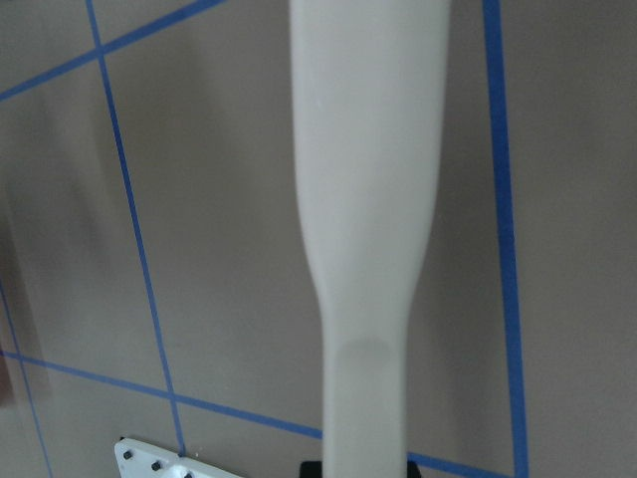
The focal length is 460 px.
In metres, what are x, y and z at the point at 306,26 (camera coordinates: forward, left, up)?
(0.129, 0.004, 0.059)

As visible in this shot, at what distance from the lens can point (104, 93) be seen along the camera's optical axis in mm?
493

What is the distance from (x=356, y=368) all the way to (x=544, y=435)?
258mm

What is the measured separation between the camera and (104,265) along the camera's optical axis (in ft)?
1.863

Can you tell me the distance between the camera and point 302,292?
408 millimetres

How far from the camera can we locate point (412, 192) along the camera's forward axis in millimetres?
128

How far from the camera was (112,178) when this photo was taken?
517 mm

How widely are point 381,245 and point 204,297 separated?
38.4 cm

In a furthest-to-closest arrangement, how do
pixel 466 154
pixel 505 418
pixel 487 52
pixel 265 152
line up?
1. pixel 265 152
2. pixel 505 418
3. pixel 466 154
4. pixel 487 52

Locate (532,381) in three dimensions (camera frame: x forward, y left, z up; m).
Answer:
(0.316, -0.146, -0.099)

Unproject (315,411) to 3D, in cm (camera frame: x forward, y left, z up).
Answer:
(43.2, 0.4, -16.4)

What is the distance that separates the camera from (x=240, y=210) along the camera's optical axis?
42.6 centimetres

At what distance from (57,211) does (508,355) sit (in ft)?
1.835

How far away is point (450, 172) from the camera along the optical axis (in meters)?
0.314

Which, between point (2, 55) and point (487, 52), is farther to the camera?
point (2, 55)

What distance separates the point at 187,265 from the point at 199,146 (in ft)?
0.417

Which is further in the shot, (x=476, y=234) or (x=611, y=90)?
(x=476, y=234)

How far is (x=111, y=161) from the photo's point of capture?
20.15 inches

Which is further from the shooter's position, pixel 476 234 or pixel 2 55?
pixel 2 55

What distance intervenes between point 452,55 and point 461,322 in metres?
0.183

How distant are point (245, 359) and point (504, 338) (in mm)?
258

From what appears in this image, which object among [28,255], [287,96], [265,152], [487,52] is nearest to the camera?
[487,52]

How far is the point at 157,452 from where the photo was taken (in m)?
0.585
